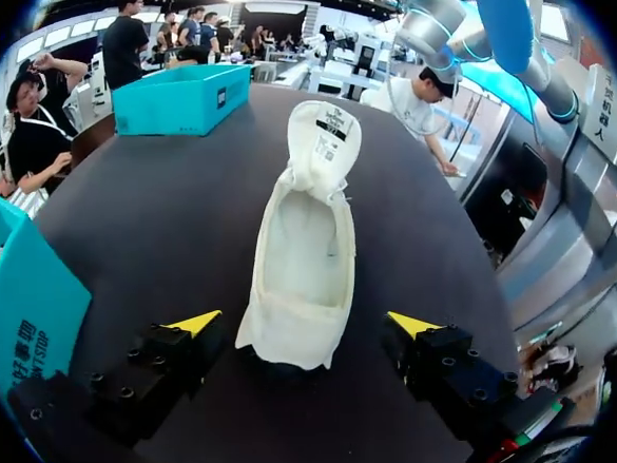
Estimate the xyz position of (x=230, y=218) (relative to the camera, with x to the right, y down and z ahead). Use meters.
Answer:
(-0.107, -0.017, 0.294)

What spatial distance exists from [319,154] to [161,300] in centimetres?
22.4

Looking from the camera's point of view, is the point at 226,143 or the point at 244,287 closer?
the point at 244,287

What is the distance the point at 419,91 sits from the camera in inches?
41.07

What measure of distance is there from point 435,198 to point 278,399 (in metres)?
0.48

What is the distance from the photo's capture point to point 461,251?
1.136 ft

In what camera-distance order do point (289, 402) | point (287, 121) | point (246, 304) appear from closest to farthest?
point (289, 402) < point (246, 304) < point (287, 121)

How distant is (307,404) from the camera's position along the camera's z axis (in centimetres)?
16.2

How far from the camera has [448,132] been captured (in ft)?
7.23

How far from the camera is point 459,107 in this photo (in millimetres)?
2617

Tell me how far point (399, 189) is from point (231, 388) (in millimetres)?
445

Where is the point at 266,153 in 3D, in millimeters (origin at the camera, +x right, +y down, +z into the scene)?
(-85, -159, 430)

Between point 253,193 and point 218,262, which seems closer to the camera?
point 218,262

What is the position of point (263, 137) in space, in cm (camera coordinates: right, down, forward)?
(-10.5, -21.8, 47.9)

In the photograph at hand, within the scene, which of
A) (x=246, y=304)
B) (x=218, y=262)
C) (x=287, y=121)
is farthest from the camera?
(x=287, y=121)

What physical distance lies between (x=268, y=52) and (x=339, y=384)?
20.738 ft

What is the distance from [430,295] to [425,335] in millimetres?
242

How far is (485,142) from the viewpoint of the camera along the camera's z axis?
54.52 inches

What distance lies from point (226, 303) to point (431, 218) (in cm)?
38.7

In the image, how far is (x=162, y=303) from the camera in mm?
195

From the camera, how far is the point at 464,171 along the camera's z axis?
1619mm

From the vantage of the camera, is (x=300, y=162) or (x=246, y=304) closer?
(x=300, y=162)

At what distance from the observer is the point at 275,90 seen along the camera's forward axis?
0.83 meters
